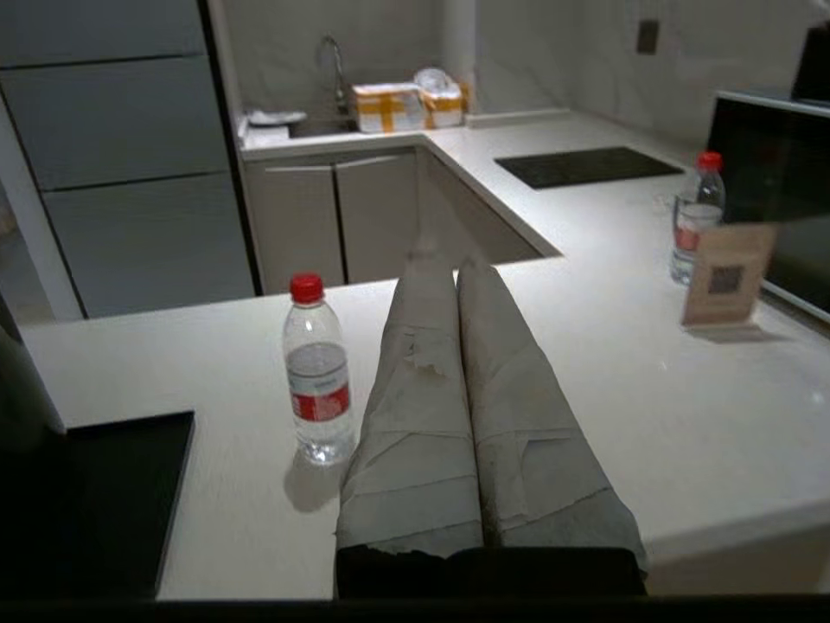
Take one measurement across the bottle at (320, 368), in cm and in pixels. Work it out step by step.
Actual size ≈ 6.3 cm
Opposite edges: (286, 374), (348, 365)
Apparent size = √((348 − 286)² + (374 − 365)²) = 63 px
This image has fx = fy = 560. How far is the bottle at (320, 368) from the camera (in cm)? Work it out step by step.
Distance = focal length × actual size ÷ apparent size = 560 × 6.3 ÷ 63 = 56.0 cm
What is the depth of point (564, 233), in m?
1.149
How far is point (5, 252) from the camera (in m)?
3.288
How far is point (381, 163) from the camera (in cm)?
203.7
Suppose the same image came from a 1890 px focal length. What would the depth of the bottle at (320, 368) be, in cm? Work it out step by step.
Distance = focal length × actual size ÷ apparent size = 1890 × 6.3 ÷ 63 = 189.0 cm
